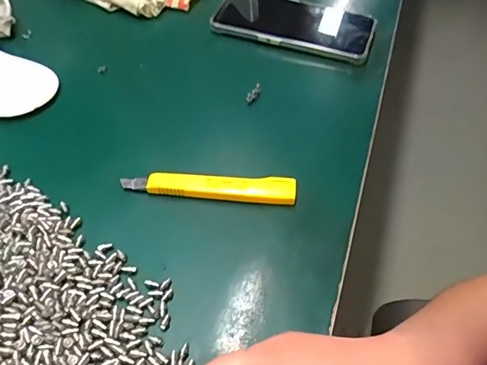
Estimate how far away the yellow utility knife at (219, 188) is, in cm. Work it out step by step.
Edges: (121, 185), (297, 191)
Real span parallel to the image plane ≈ 13.6 cm
Span in pixels = sqrt((297 - 121)^2 + (191 - 185)^2) = 176 px
Focal length ≈ 430 px
Depth = focal length * real span / span in pixels = 430 * 13.6 / 176 = 33.2 cm
